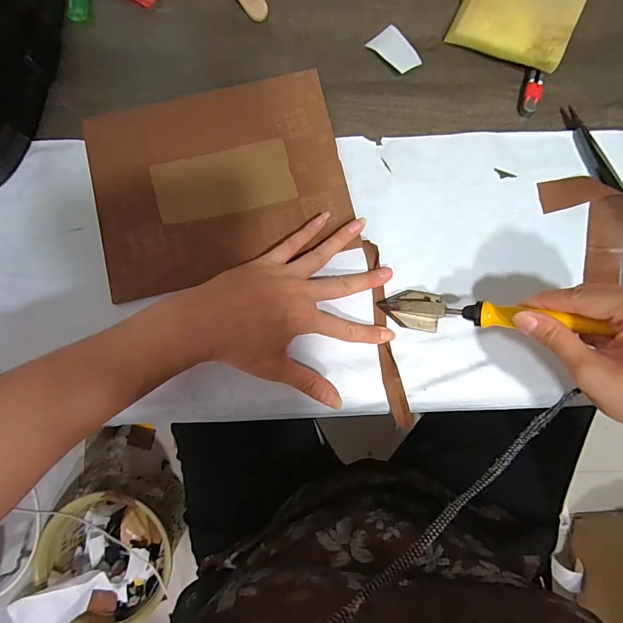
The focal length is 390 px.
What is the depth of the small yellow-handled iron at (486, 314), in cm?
31.4
